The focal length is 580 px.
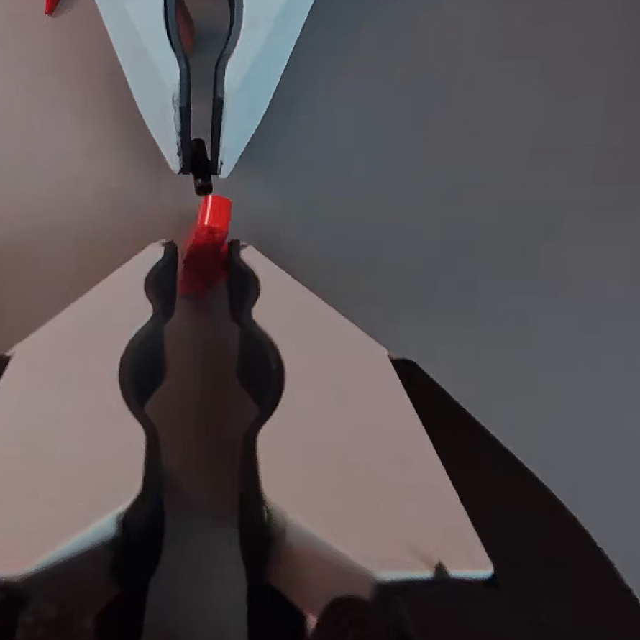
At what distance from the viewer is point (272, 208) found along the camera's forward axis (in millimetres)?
168

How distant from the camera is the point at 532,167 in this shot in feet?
0.628

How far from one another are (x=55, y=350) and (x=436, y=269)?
11.5cm

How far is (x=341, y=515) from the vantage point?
0.239 ft

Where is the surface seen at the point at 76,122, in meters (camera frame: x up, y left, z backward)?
(0.060, 0.075, -0.162)

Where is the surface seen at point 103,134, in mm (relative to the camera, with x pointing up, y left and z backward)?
(56, 66, -163)

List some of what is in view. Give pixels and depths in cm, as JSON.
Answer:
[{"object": "grey tabletop", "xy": [485, 76], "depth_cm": 19.9}, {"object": "black pin", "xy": [200, 170], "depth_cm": 14.5}]

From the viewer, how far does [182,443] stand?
0.143 m

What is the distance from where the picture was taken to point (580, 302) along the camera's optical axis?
0.181 metres

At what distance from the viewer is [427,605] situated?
0.217 ft

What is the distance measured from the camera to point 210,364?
0.151 meters

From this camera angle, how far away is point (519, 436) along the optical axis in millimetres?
165
